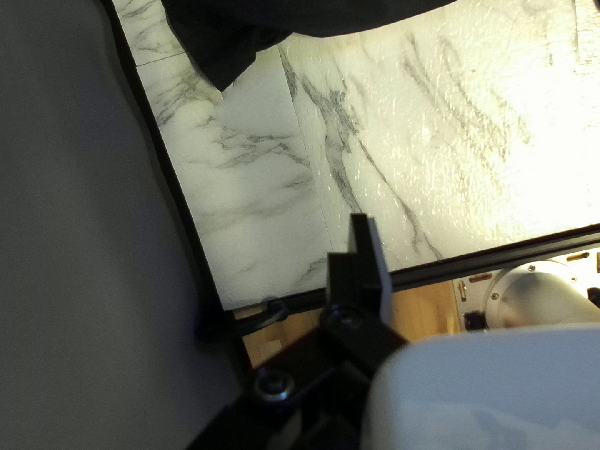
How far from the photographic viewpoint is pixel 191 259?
56.8 cm

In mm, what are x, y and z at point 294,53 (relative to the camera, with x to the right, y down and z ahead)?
(-5, -183, 495)

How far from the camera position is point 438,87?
49.8cm

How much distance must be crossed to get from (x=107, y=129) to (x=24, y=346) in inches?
9.01

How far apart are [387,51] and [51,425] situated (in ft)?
1.483

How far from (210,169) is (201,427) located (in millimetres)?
297

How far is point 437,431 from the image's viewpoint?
0.218ft

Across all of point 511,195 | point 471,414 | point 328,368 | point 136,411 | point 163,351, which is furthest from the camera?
point 511,195

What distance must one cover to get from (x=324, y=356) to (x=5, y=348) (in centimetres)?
27.8

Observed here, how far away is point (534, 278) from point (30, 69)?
1.761ft

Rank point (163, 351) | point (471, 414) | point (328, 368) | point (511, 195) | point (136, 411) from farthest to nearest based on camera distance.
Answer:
point (511, 195), point (163, 351), point (136, 411), point (328, 368), point (471, 414)

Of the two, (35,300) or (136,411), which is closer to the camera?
(35,300)

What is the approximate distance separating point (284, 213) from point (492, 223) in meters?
0.248

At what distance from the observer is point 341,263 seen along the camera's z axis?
133mm

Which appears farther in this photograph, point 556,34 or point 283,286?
point 283,286

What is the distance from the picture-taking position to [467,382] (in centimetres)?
7.2

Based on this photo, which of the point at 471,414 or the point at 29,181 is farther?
the point at 29,181

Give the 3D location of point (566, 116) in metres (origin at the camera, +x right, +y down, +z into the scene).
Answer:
(0.294, -0.119, 0.500)

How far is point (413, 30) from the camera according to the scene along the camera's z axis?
1.582 feet

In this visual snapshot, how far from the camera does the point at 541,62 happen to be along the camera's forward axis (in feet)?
1.589

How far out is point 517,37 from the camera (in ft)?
1.571

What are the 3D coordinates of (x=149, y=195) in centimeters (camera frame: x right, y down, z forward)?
(-16.5, -3.2, 50.9)

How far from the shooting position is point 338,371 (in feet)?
0.334
